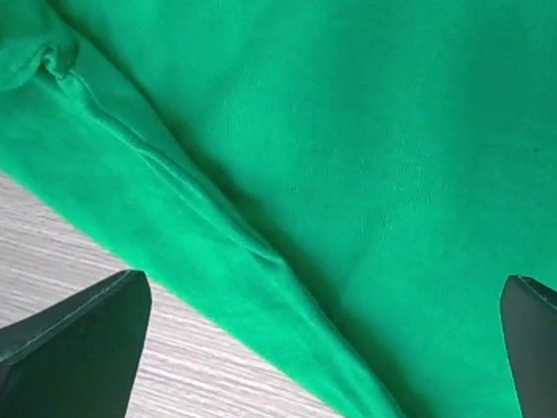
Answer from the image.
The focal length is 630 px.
Locate a green cloth and estimate the distance from the camera (cm).
Answer: column 426, row 36, 18.1 centimeters
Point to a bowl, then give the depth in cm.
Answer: I can't tell, because I don't see any bowl.
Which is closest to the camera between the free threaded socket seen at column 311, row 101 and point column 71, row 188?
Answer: I can't tell, because I don't see any free threaded socket.
Point column 404, row 245 vs point column 514, row 45, which is nearer the lens?
Answer: Comparing point column 404, row 245 and point column 514, row 45, the smaller distance from the camera belongs to point column 514, row 45.
